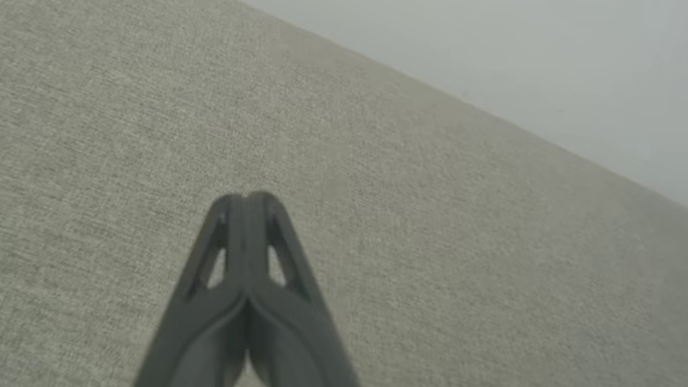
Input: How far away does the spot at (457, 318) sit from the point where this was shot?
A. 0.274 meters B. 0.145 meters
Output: A
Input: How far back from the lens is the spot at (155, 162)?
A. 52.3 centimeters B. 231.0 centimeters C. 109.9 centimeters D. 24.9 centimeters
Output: D
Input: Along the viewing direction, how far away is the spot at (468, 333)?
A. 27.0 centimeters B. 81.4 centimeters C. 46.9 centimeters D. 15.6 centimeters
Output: A
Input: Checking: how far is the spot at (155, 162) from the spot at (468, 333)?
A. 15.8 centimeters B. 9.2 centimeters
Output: A
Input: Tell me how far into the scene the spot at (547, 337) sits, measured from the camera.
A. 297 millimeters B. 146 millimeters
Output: A
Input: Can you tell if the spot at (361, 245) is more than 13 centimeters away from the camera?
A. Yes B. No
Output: A
